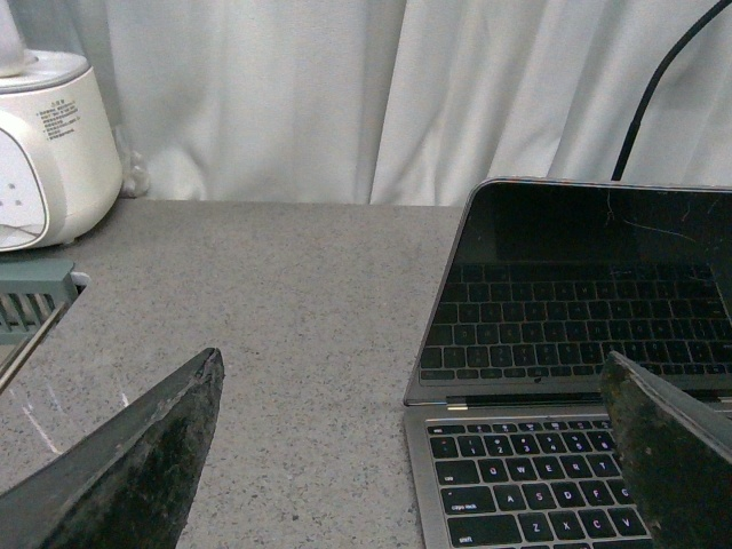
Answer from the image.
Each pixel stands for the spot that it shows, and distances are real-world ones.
What's the as-the-crow-flies distance from the point at (442, 168) to the point at (260, 288)?
13.1 in.
So is the point at (76, 53) further from the camera than 38 in, would you say?
No.
Tell which is farther away: the point at (442, 168) or the point at (444, 447).
The point at (442, 168).
Quick check: how far is the point at (454, 102) from the point at (76, 53)?
18.6 in.
So how far away from us is the point at (699, 493) in this picture?
2.8 in.
